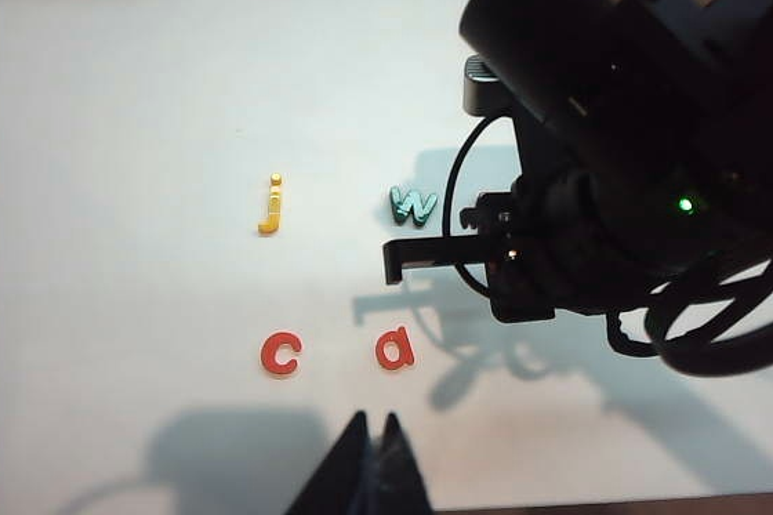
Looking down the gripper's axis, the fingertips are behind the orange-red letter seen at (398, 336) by 23 centimetres.
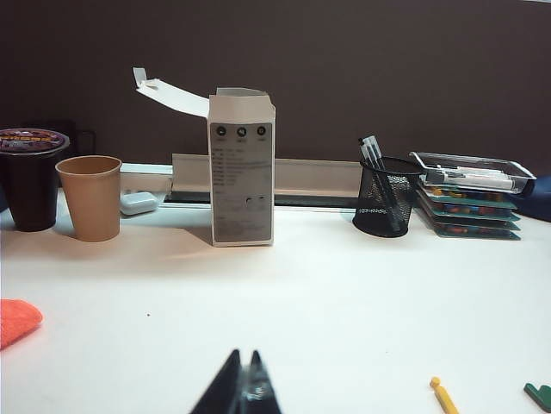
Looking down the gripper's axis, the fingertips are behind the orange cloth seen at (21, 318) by 18 centimetres.
